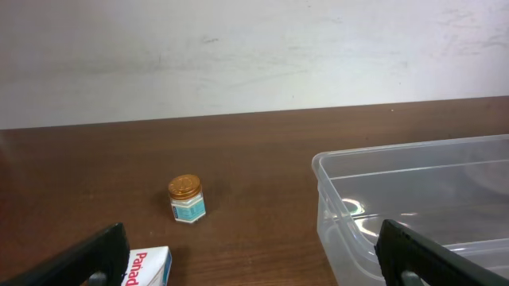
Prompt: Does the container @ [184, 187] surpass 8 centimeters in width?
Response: no

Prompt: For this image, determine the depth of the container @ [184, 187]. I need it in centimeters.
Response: approx. 30.8 centimeters

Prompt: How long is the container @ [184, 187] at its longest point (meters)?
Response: approx. 0.059 meters

